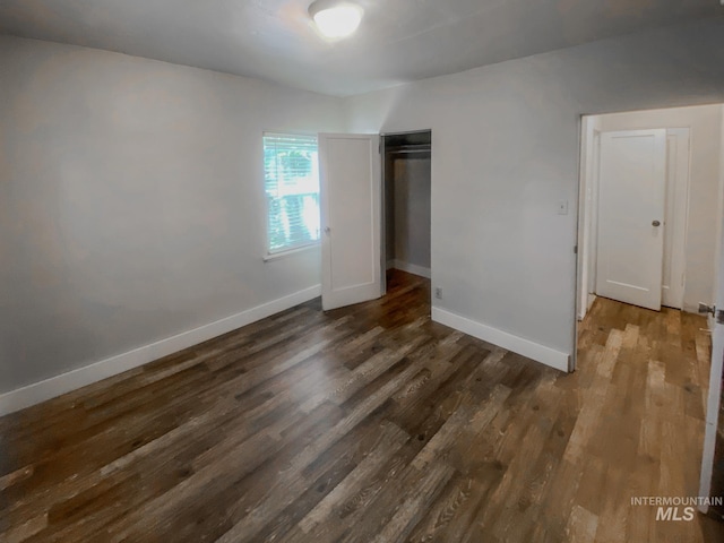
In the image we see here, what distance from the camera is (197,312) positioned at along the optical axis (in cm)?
365

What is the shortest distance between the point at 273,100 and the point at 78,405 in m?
3.28

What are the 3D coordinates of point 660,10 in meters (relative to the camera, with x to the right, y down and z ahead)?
(1.67, -1.46, 2.09)

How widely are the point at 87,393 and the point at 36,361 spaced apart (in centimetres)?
42

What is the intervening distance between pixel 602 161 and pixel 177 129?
4577mm

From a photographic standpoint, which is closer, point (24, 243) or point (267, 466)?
point (267, 466)

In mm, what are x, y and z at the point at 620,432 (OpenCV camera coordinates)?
(1615, 1007, 2328)

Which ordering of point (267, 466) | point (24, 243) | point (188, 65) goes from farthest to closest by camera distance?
point (188, 65)
point (24, 243)
point (267, 466)

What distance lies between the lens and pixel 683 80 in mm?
2266

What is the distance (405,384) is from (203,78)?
322cm

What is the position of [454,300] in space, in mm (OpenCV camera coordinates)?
(958, 300, 3871)

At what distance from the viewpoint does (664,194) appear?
4.03 meters

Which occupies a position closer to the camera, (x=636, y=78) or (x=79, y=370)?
(x=636, y=78)

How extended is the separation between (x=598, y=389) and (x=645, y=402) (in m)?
0.28

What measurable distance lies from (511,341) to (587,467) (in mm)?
1408

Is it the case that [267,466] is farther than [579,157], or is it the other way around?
[579,157]

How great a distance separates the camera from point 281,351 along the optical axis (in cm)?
348

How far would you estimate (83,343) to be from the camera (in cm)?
296

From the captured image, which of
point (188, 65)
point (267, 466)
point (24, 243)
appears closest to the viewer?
point (267, 466)

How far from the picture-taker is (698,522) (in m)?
1.73

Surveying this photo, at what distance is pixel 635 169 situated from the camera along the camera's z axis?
13.6 ft

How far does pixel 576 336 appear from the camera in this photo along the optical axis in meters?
3.01

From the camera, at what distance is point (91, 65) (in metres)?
2.76
